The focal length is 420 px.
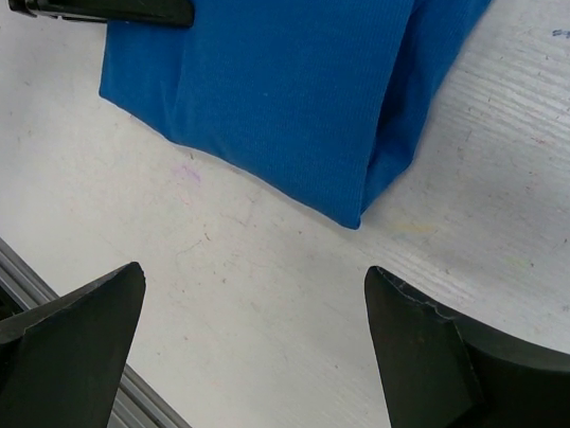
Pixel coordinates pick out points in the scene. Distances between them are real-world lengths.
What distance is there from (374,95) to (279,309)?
0.146 meters

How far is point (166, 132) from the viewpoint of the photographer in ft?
0.920

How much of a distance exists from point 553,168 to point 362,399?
16.4 cm

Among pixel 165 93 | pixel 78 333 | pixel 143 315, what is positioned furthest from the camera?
pixel 143 315

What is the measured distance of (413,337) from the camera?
0.330 ft

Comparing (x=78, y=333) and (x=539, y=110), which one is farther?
(x=539, y=110)

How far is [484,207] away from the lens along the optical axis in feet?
0.675

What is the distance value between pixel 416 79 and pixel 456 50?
0.070ft

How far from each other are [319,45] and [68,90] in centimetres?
24.7

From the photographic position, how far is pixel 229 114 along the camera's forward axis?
9.47 inches

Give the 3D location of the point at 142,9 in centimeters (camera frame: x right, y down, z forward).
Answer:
(-8.0, -11.5, 23.3)

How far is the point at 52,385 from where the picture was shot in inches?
3.39

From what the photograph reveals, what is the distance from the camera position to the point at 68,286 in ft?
1.276

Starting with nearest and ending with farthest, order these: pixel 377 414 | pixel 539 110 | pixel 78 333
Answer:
pixel 78 333 < pixel 539 110 < pixel 377 414

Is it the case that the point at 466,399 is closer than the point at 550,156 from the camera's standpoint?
Yes

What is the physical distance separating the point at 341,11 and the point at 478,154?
9.6 centimetres

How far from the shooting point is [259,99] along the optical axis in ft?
0.757

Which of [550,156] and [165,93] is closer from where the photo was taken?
[550,156]

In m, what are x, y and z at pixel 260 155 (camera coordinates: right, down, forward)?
(-0.014, -0.033, 0.234)

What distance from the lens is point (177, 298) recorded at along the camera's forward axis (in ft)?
1.042

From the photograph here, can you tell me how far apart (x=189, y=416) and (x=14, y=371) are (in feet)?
0.954

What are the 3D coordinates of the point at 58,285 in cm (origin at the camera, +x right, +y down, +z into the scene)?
(-22.3, 7.0, 39.6)

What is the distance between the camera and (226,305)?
0.294 meters
